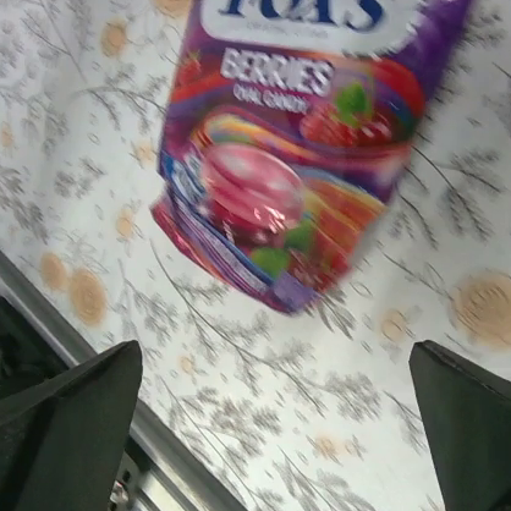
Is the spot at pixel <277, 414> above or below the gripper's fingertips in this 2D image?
below
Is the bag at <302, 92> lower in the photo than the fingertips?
no
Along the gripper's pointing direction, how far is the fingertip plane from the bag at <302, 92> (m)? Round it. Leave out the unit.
0.09
